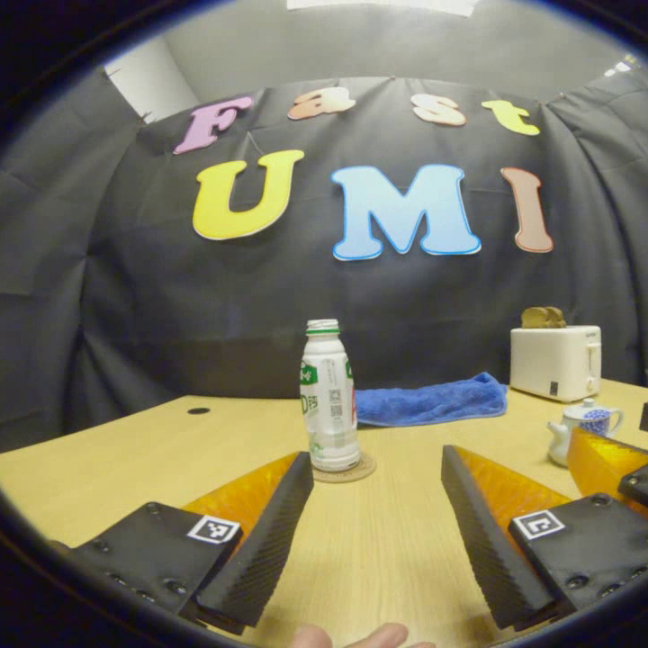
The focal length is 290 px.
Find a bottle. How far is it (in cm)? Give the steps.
Position in the image: (328, 395)
Endpoints: (301, 400), (353, 393)
Span in pixels = √((353 - 301)² + (400 - 393)²) = 52 px
Physical span ≈ 6.4 cm
Distance = focal length · physical span / span in pixels = 290 · 6.4 / 52 = 35.7 cm
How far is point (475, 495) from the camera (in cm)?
9.2
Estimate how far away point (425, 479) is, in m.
0.303
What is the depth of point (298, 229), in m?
0.718
